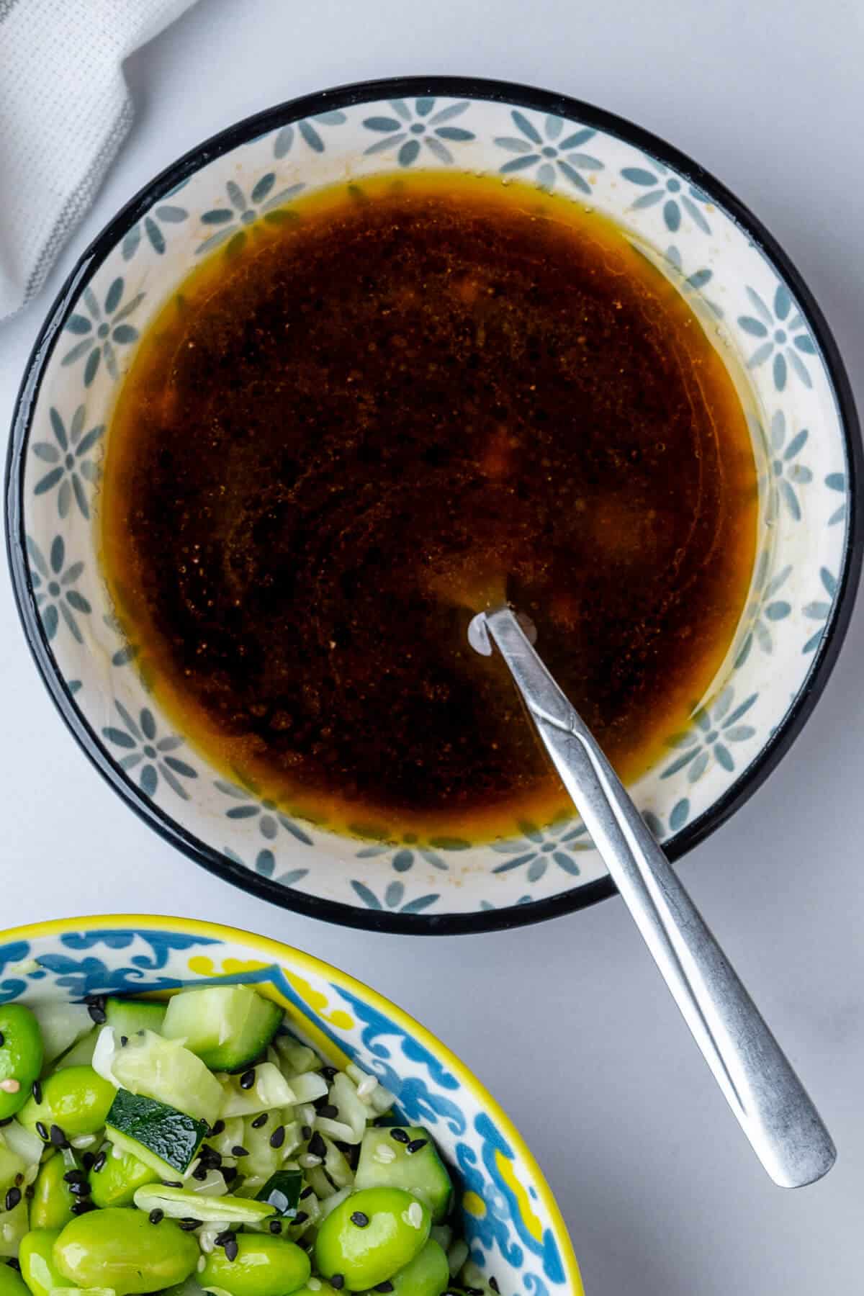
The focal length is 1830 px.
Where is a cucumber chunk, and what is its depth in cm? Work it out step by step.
Pixel: (223, 1024)
Opposite edges: (165, 1017), (276, 1029)
Size in pixels = sqrt((276 - 165)**2 + (1029 - 1017)**2) = 112 px
True size ~ 2.0 cm
Depth = focal length * true size / size in pixels = 1830 * 2.0 / 112 = 32.7 cm
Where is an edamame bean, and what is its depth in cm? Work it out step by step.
Pixel: (70, 1101)
Opposite edges: (19, 1119), (114, 1089)
Size in pixels = sqrt((114 - 19)**2 + (1119 - 1089)**2) = 100 px
True size ~ 1.8 cm
Depth = focal length * true size / size in pixels = 1830 * 1.8 / 100 = 32.9 cm
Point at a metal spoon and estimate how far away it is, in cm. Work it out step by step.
Pixel: (671, 927)
Opposite edges: (492, 612), (815, 1179)
Size in pixels = sqrt((815 - 492)**2 + (1179 - 612)**2) = 653 px
True size ~ 10.7 cm
Depth = focal length * true size / size in pixels = 1830 * 10.7 / 653 = 30.0 cm
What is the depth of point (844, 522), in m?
0.34
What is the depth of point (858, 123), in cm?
35.7
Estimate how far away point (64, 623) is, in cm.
34.0
